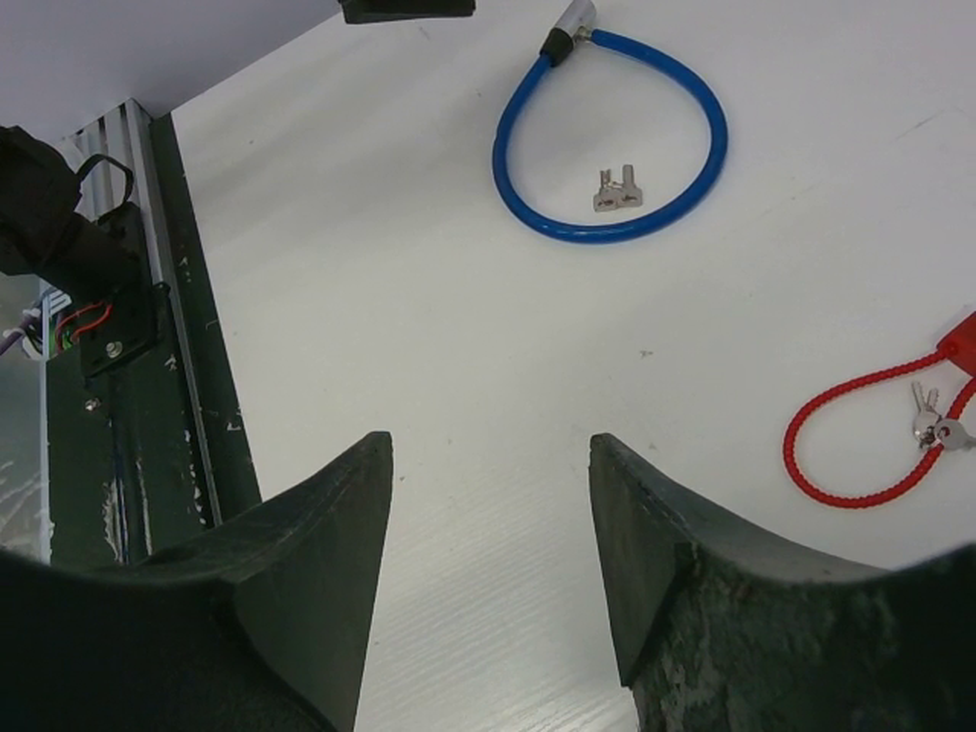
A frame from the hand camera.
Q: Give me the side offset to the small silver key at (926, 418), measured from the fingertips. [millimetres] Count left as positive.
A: -225
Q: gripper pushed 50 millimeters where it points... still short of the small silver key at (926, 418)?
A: yes
